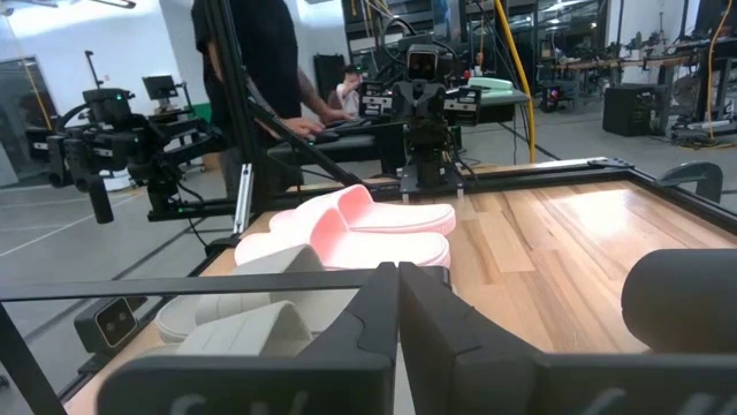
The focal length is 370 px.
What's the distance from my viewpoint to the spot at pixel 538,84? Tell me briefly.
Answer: The spot at pixel 538,84 is at a depth of 5.34 meters.
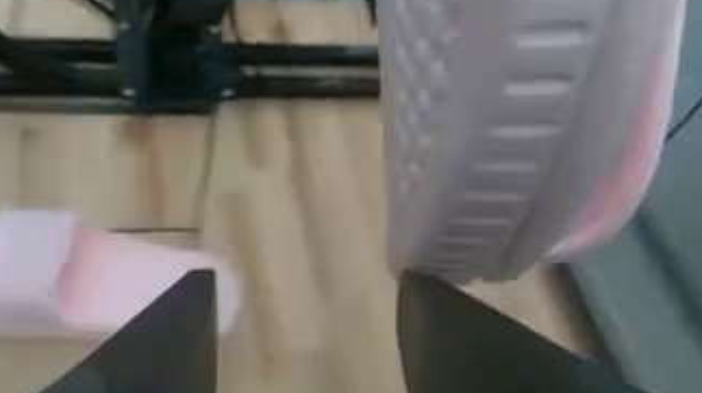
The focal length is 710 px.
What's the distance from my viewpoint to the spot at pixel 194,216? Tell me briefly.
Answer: The spot at pixel 194,216 is at a depth of 0.68 meters.
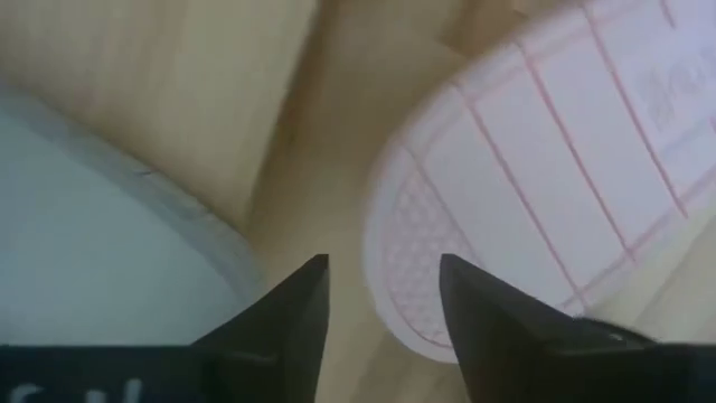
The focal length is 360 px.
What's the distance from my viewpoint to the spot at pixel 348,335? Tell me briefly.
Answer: The spot at pixel 348,335 is at a depth of 0.22 meters.
